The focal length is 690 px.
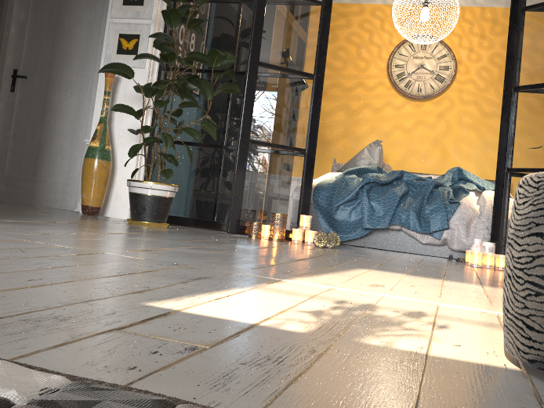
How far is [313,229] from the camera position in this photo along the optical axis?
5.59 metres

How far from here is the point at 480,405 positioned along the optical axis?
93cm

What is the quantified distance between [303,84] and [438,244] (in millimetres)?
1555

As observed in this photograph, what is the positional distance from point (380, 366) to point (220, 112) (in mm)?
4348

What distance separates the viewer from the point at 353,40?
25.4 feet

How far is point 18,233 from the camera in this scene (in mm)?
2692

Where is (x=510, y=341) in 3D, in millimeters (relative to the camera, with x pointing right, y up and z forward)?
(404, -231, 1225)

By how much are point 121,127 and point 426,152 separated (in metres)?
3.56

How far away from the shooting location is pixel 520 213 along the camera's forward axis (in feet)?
4.00

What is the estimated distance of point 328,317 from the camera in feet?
5.03

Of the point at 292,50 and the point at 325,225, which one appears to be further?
the point at 325,225

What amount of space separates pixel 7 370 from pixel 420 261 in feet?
12.8

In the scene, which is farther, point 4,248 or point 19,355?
point 4,248

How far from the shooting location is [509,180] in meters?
4.70

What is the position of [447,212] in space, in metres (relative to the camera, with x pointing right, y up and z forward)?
(1.30, -0.06, 5.21)

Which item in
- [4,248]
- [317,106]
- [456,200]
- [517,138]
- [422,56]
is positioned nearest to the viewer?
[4,248]

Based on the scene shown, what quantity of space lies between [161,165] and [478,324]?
3476mm

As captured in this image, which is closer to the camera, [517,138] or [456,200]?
[517,138]

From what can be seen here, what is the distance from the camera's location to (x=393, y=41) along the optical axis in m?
7.63

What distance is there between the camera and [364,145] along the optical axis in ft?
25.2

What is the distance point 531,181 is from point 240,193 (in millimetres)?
3645

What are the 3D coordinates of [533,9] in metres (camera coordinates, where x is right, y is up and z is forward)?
(1.75, 1.31, 4.64)

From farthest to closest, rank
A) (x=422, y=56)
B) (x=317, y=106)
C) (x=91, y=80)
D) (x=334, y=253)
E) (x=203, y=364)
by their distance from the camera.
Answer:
(x=422, y=56)
(x=91, y=80)
(x=317, y=106)
(x=334, y=253)
(x=203, y=364)
